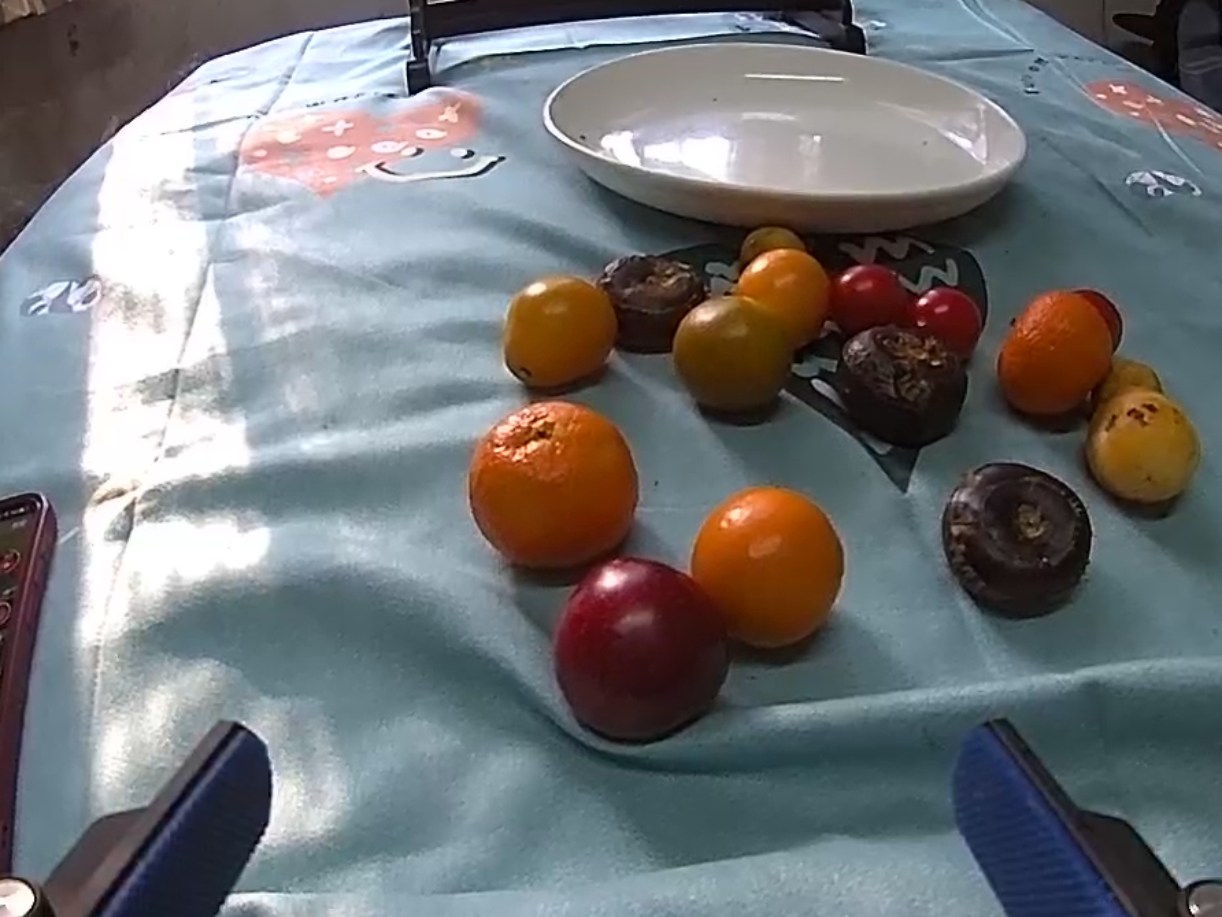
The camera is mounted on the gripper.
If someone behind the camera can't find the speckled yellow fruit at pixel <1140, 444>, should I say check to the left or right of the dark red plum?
right
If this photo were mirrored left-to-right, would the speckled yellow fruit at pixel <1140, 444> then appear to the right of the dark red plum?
no
